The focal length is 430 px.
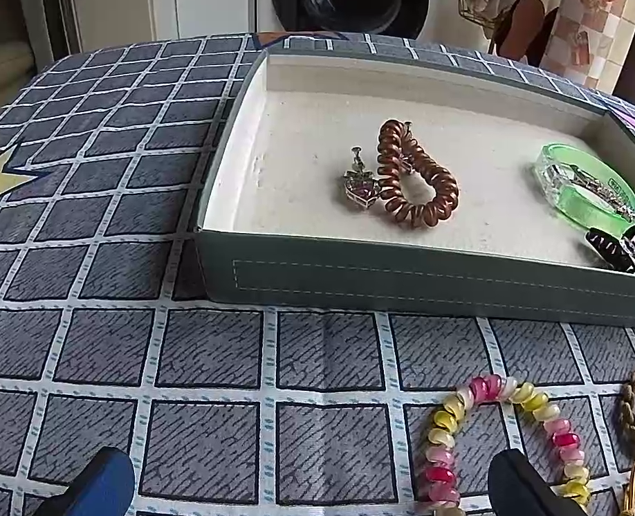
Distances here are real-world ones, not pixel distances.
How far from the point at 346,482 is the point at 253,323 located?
6.9 centimetres

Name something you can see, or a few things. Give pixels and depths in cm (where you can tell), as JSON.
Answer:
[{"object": "green bangle", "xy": [586, 191]}, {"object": "teal tray", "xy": [472, 281], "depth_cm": 15.1}, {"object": "brown coil hair tie", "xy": [412, 176]}, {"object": "small pendant", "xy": [360, 189], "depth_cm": 20.9}, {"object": "pink-yellow bead bracelet", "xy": [452, 457]}]

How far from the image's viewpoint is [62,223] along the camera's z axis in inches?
7.83

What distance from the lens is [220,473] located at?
11.7cm

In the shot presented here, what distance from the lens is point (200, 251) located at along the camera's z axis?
14.5 centimetres

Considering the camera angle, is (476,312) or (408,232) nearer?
(476,312)

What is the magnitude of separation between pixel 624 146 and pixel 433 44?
255mm

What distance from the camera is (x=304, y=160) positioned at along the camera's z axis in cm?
23.7

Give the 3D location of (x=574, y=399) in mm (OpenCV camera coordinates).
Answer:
(103, 52, 141)

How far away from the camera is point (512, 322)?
0.552 feet

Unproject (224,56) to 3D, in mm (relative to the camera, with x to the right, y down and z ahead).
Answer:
(-88, -201, 380)

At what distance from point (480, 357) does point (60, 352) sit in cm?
16.5

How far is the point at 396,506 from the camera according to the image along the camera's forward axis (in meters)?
0.112

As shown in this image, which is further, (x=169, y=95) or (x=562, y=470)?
(x=169, y=95)

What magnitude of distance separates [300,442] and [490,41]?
1.447 m

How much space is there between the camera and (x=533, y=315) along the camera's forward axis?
0.166 meters

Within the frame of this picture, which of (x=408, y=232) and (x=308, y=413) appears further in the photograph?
(x=408, y=232)

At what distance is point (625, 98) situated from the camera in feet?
3.224
